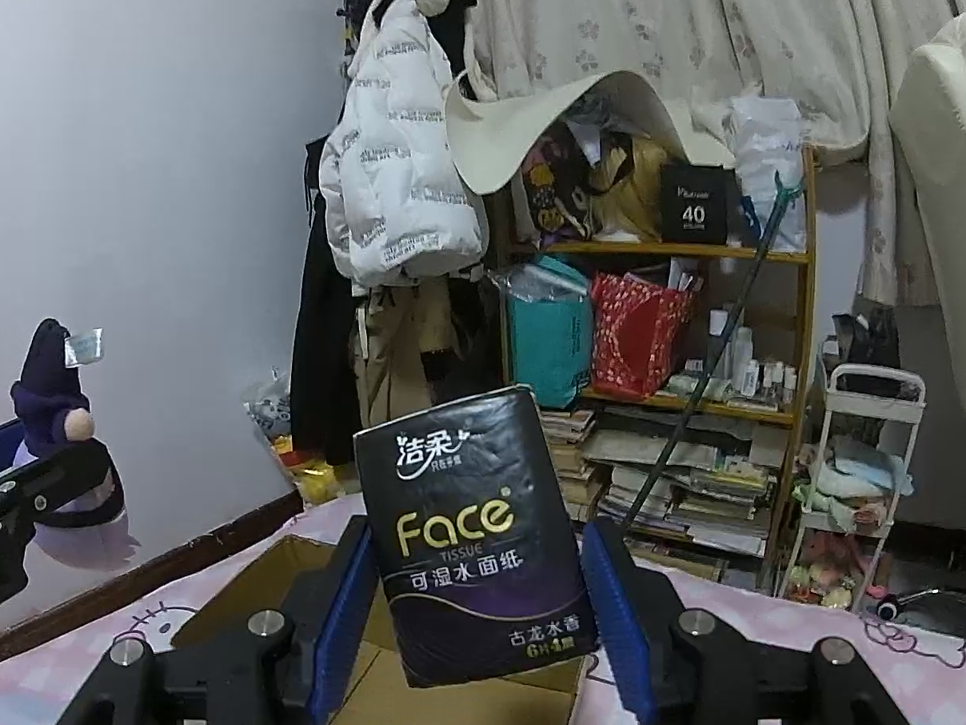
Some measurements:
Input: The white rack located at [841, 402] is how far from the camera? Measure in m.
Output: 0.66 meters
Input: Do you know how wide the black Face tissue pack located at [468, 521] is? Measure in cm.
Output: 4 centimeters
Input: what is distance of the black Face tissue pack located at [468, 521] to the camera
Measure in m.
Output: 0.11 meters
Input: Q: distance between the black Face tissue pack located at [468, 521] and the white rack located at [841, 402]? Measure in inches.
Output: 32 inches
